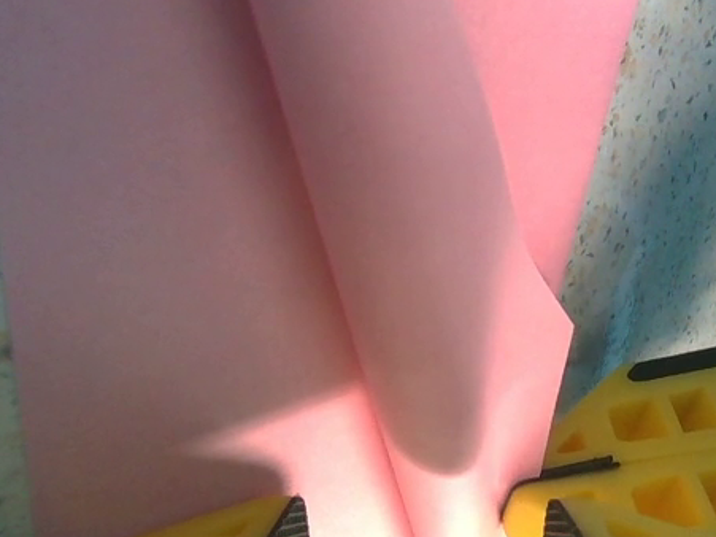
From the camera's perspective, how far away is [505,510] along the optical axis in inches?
4.79

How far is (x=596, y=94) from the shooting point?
0.375ft

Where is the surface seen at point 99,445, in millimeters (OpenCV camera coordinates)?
(-29, 20, 70)

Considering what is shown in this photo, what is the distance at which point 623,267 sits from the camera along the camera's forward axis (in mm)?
150

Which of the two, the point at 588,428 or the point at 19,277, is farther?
the point at 588,428

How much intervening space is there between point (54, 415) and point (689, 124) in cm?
15.2

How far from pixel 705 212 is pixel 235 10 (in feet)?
0.534

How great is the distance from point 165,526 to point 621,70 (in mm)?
112

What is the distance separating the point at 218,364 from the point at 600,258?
3.82 inches

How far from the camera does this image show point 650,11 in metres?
0.119

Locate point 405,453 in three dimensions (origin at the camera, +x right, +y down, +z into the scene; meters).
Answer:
(0.008, 0.031, 0.101)

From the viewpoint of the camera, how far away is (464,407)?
10.1 cm

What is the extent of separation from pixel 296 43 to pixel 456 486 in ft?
0.250

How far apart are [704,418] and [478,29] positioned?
9.1 centimetres

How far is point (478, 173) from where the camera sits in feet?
0.293

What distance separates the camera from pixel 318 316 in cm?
8.6

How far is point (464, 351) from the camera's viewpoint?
9.7 centimetres

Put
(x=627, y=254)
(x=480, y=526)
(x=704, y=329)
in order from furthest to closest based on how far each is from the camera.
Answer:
(x=704, y=329) > (x=627, y=254) > (x=480, y=526)

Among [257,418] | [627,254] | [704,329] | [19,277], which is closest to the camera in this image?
[19,277]

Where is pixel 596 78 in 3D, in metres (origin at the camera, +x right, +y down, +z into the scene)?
(0.044, -0.035, 0.113)

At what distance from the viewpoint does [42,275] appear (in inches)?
2.39

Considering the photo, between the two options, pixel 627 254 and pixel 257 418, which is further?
pixel 627 254

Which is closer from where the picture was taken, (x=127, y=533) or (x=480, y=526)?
(x=127, y=533)
